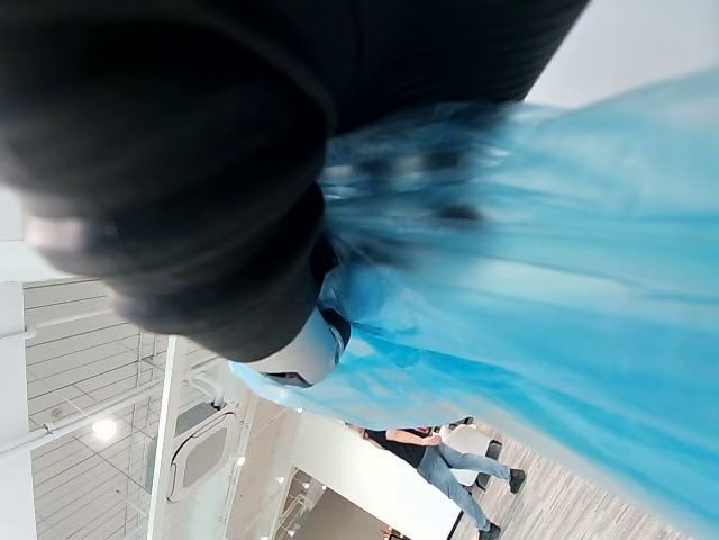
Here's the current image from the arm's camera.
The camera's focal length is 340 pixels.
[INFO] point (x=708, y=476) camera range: 7.9 cm
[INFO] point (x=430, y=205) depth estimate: 8.8 cm
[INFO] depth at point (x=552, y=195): 8.6 cm
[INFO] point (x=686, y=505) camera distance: 7.9 cm
